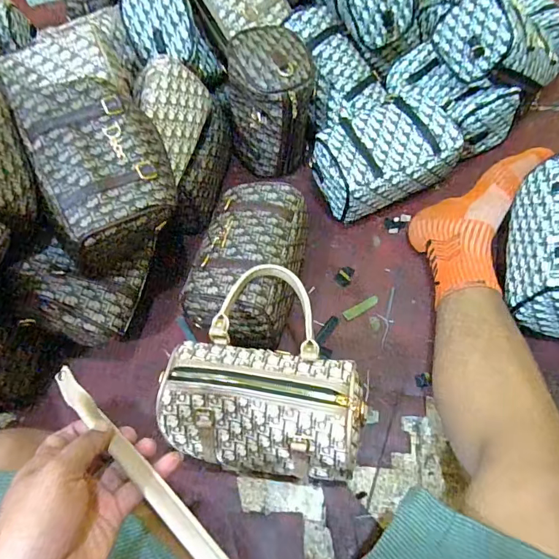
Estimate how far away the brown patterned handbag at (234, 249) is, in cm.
63.4
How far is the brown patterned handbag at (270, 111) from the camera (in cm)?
76.7
